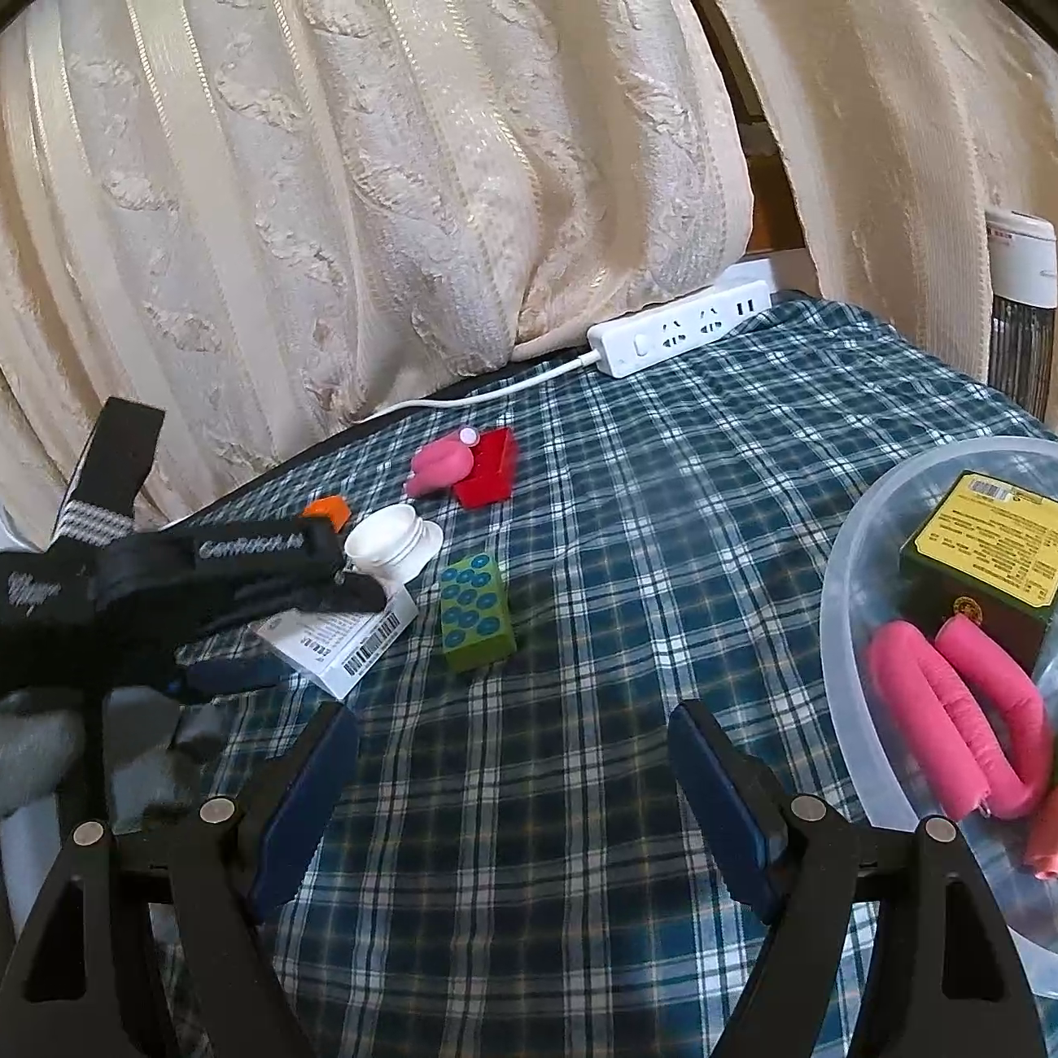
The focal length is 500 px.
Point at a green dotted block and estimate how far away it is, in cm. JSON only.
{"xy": [474, 601], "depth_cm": 22.6}
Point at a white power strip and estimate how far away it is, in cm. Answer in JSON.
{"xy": [632, 343], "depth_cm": 37.8}
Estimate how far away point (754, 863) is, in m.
0.06
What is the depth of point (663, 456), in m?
0.28
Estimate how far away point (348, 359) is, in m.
0.48
